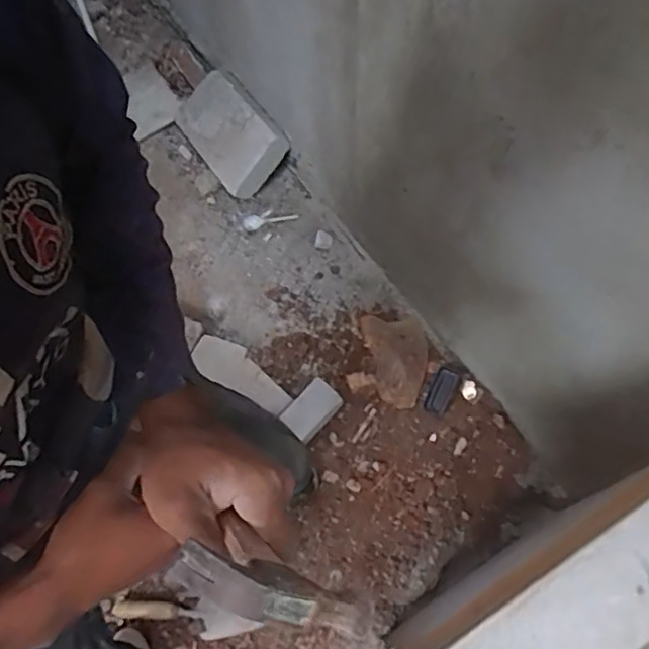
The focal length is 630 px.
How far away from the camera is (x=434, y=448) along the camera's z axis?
1.31m

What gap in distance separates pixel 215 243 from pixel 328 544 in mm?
805

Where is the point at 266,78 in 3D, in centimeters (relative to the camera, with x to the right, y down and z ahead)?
(-13.5, -57.1, 146.3)

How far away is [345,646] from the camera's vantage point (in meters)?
1.23

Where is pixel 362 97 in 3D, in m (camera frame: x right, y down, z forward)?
(0.069, -0.412, 1.145)

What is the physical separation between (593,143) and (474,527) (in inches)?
33.95

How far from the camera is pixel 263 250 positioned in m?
1.62

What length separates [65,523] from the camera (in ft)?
1.39

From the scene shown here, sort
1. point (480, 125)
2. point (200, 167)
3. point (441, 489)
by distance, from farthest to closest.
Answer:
1. point (200, 167)
2. point (441, 489)
3. point (480, 125)

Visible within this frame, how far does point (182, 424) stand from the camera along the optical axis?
0.39 m

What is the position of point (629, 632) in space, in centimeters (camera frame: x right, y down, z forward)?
(22.6, 22.8, 46.8)

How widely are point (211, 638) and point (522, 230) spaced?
0.96 meters

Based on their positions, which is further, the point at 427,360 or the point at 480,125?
the point at 427,360

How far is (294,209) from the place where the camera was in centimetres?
163.9

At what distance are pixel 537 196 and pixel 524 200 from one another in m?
0.03

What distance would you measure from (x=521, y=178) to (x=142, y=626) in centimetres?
107.1

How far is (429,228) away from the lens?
1.20 meters

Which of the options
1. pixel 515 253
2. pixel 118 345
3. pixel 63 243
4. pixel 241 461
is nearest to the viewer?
pixel 63 243

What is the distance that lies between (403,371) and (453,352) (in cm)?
11.6

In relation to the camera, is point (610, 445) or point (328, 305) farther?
point (328, 305)

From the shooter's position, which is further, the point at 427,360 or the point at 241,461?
the point at 427,360

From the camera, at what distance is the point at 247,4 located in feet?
4.32

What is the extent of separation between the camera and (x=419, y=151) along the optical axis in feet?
3.53
